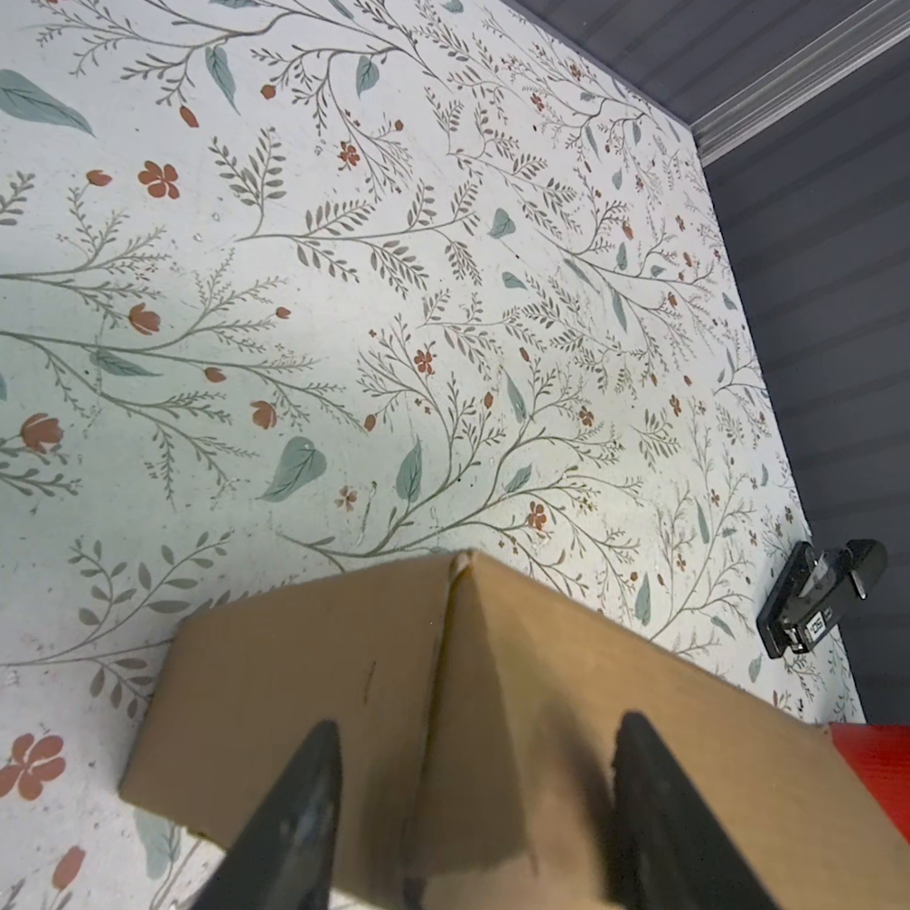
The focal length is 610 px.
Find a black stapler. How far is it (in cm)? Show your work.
Location: (827, 582)
Opposite edges: (787, 560), (841, 615)
Span in pixels = √((841 - 787)² + (615 - 560)²) = 77 px
Real span ≈ 7.0 cm
Distance from the camera = focal length × real span / span in pixels = 610 × 7.0 / 77 = 55.5 cm
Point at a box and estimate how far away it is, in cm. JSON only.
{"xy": [477, 684], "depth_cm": 8.7}
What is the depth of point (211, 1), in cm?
29.3
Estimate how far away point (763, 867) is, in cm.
10.7
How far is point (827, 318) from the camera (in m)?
0.69
